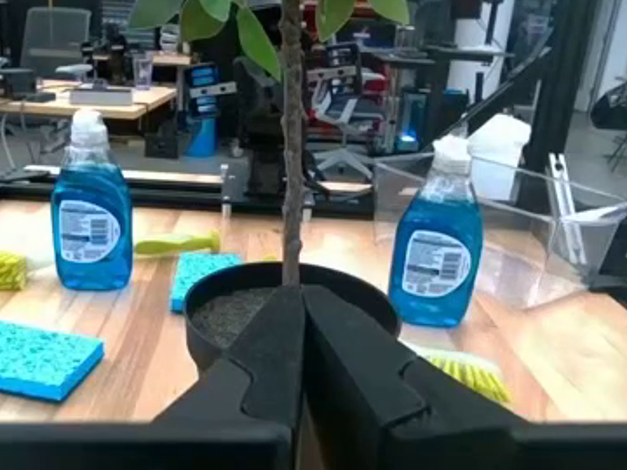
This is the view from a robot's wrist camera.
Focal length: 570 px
[request] Which is closer to the end-of-arm tool, the sponge located at (7,357) or the plant pot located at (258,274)? Return JSON.
[reply] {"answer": "plant pot"}
[request] How far to the side of the end effector does the blue bottle located at (436,249) lie (centimetres)? Return JSON. Use signs: + is left.
[reply] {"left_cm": -14.4}
[request] please estimate depth for the blue bottle located at (436,249)
In centimetres, please. Return JSON.
[reply] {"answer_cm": 48.0}
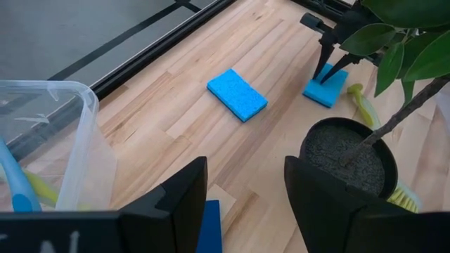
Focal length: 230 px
[request] Which is closer to the end-of-arm tool, the blue sponge located at (230,88) or the blue brush located at (24,199)? Return JSON.
[reply] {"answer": "blue brush"}
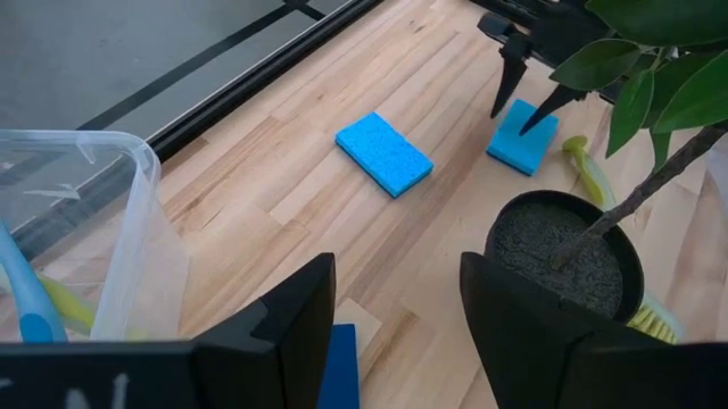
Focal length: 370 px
[request] Which is closer to the end-of-arm tool, the blue sponge located at (375,145) or the blue brush located at (41,327)? Return JSON.
[reply] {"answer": "blue brush"}
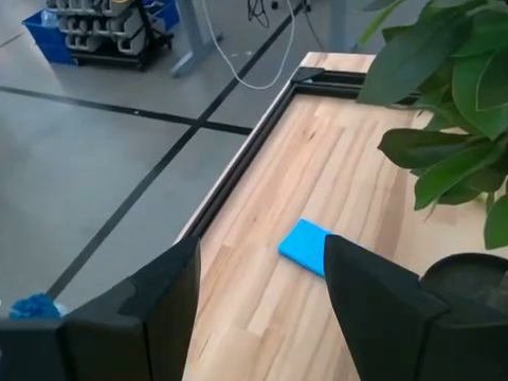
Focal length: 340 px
[request] Which is closer to the end-of-arm tool, the blue rectangular sponge or the plant pot located at (465,275)? Return JSON.
[reply] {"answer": "plant pot"}
